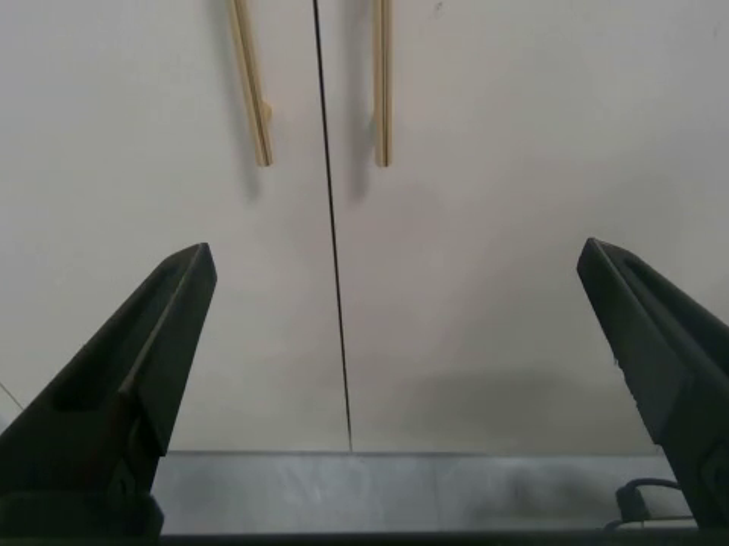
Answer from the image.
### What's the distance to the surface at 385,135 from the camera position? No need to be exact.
33 cm

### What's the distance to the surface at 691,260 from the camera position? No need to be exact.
43 cm

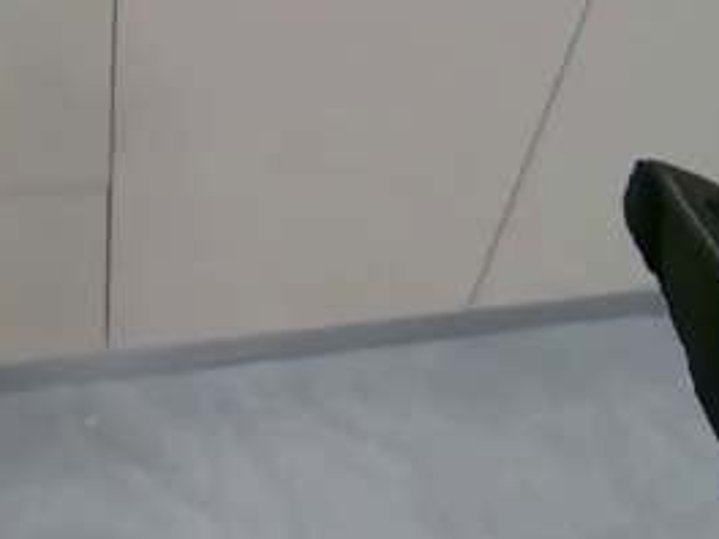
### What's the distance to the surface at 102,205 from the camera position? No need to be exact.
82 cm

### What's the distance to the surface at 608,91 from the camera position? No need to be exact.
95 cm

